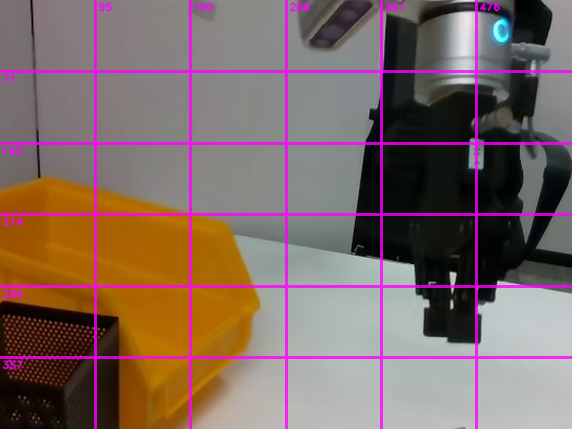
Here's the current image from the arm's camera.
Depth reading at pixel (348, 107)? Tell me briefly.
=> Maybe 75.8 cm.
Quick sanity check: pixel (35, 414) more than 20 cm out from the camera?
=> yes
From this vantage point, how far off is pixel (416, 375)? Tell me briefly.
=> Roughly 55.0 cm from the viewpoint.
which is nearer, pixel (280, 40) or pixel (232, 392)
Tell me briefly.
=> Going with pixel (232, 392).
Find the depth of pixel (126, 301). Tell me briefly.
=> 56.1 cm.
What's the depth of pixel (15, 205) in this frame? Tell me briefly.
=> Somewhere near 54.3 cm.
